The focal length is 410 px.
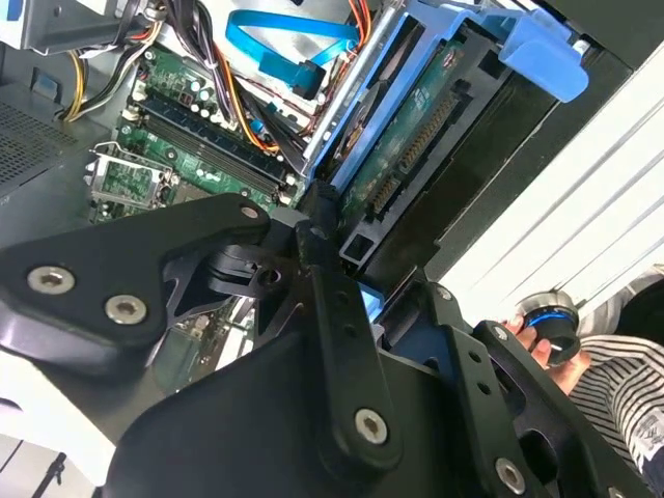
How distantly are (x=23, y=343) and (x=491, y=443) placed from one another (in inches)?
3.01

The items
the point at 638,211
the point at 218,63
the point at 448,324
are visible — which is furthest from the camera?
the point at 638,211

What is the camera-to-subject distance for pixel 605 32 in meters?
0.172

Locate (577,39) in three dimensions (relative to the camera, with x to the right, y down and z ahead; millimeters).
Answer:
(108, -91, 178)

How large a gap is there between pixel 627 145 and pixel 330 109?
0.309 meters

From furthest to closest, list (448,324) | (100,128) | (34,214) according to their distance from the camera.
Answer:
(100,128), (34,214), (448,324)

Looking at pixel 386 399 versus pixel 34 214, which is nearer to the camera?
pixel 386 399

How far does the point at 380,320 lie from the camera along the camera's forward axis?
12.7 cm

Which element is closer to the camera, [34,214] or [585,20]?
[585,20]

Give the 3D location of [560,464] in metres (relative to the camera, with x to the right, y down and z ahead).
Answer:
(0.048, 0.045, 0.085)

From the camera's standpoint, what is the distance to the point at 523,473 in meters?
0.068

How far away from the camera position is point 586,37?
17.6 cm

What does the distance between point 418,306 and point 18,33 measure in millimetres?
228

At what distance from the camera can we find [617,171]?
1.262 feet

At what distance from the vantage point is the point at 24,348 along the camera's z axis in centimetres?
6.1

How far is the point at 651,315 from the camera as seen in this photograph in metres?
0.696

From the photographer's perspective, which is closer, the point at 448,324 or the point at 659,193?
the point at 448,324

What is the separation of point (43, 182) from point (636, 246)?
551 millimetres

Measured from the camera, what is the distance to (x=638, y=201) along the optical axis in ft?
1.307

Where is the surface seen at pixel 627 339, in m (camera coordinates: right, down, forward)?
(0.495, 0.154, 0.677)

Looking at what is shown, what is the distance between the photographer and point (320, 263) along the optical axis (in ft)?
0.350

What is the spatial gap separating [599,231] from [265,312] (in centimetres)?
43.1

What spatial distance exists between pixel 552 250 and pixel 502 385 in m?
0.382
